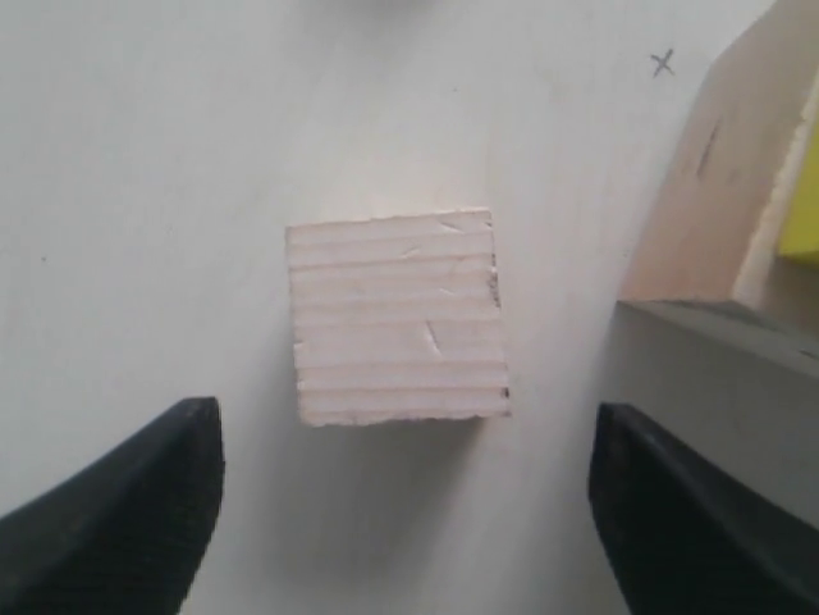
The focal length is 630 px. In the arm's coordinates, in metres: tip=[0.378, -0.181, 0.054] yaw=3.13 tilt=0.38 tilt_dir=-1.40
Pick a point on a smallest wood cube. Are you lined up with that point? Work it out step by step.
Smallest wood cube: at (397, 300)
Spot straight below the gripper: (422, 420)
Error right in the picture ≈ -0.006 m
Error up in the picture ≈ 0.028 m
Picture right, in the arm's axes = (cos(yaw), sin(yaw)) = (cos(3.13), sin(3.13)) = (-1.000, 0.012)
Picture up, in the arm's axes = (-sin(yaw), cos(yaw)) = (-0.012, -1.000)
Move = error right × picture right + error up × picture up = -0.006 × (-1.000, 0.012) + 0.028 × (-0.012, -1.000) = (0.006, -0.028) m
Target = tip + move = (0.378, -0.181) + (0.006, -0.028) = (0.384, -0.209) m
Distance to move = √(0.006² + (-0.028)²) = 0.029 m
Lined up (within 0.02 m)? 0.029 ≥ 0.02, so no
